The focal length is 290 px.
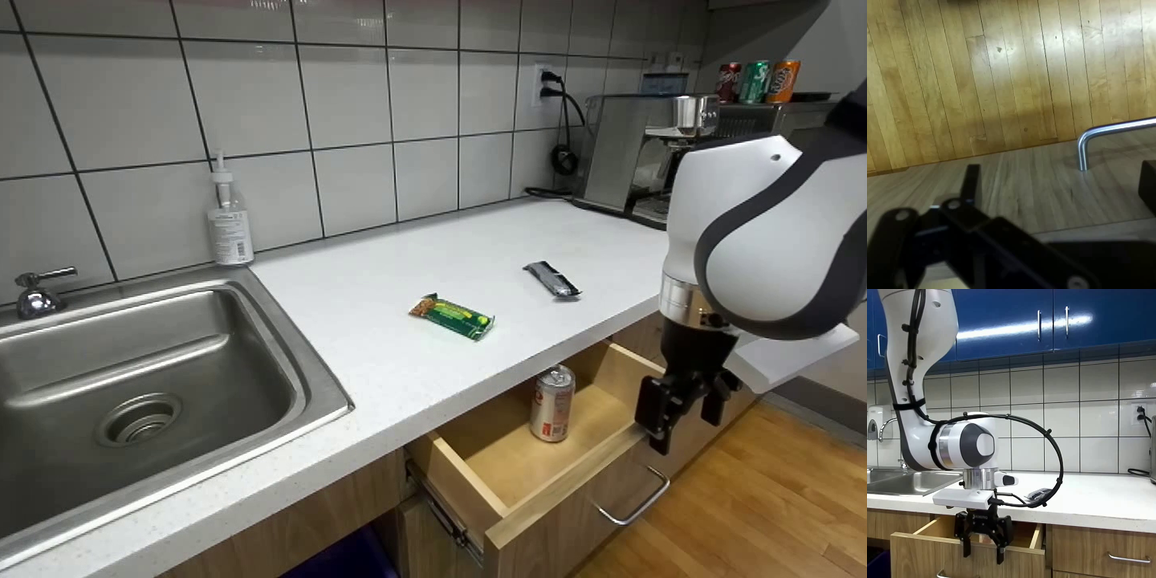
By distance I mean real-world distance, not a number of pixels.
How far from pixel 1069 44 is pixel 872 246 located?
35.01 inches

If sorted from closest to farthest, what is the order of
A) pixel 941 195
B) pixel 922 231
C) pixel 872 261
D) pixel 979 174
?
pixel 872 261 → pixel 922 231 → pixel 979 174 → pixel 941 195

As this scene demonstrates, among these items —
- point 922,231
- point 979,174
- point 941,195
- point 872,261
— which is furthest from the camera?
point 941,195

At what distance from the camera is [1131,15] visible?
86.6 cm

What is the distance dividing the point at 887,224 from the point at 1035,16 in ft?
2.868

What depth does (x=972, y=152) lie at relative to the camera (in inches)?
38.16

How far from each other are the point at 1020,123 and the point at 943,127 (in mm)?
249

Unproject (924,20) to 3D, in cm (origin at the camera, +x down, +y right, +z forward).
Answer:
(-37.0, -26.2, 87.6)

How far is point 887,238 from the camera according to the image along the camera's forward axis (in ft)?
0.312

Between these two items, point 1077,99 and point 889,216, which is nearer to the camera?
point 889,216

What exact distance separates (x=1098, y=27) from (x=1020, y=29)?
227 mm

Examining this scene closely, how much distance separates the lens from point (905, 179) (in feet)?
2.714

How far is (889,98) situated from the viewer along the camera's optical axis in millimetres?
938

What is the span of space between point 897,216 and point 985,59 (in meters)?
0.846

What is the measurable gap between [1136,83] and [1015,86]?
368mm

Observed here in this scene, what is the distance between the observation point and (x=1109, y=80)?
2.992ft

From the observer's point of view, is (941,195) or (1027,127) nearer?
(941,195)

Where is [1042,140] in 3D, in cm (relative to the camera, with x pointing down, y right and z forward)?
(-1.4, 10.0, 96.1)

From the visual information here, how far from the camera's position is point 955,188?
0.684m

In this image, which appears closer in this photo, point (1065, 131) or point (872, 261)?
point (872, 261)

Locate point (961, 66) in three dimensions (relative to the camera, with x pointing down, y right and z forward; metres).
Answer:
(-0.241, -0.153, 0.905)

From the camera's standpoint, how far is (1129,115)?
93.5 centimetres

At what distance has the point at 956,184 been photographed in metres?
0.712
